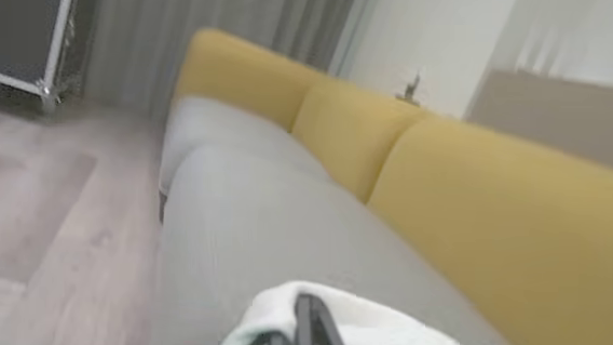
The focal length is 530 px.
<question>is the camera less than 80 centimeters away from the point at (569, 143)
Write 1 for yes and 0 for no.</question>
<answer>0</answer>
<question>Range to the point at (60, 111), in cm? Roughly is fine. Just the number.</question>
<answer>277</answer>
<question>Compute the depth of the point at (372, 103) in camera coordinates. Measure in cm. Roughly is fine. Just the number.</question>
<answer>202</answer>
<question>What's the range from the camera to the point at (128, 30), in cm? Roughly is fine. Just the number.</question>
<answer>346</answer>
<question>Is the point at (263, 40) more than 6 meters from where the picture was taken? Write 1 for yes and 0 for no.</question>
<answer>0</answer>
